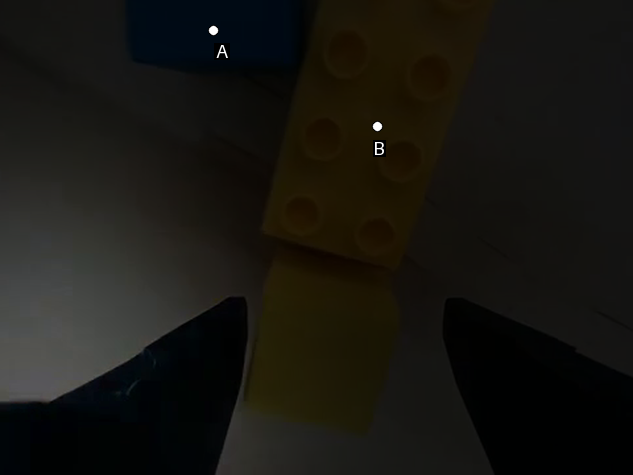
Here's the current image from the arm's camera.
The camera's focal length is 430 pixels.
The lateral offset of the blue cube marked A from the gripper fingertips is 3 cm left.
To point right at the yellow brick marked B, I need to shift 0 cm right and 5 cm up.
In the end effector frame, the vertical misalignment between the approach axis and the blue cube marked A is 6 cm up.
